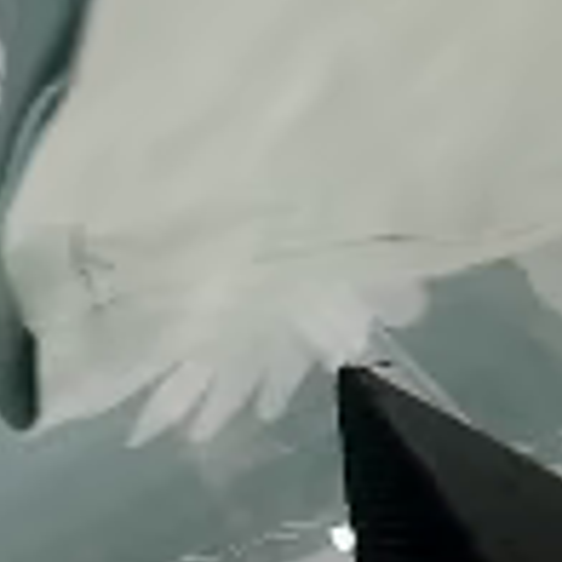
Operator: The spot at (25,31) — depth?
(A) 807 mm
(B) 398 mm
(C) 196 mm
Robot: (C) 196 mm
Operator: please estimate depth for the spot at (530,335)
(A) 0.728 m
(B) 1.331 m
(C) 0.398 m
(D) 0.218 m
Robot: (C) 0.398 m
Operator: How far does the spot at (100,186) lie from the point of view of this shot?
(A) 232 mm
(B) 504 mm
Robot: (A) 232 mm
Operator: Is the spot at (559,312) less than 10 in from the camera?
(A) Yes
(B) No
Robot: (B) No
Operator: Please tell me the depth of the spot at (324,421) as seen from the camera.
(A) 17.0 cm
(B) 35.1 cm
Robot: (B) 35.1 cm
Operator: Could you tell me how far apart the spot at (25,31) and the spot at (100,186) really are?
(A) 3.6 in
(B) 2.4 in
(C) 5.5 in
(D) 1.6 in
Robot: (D) 1.6 in
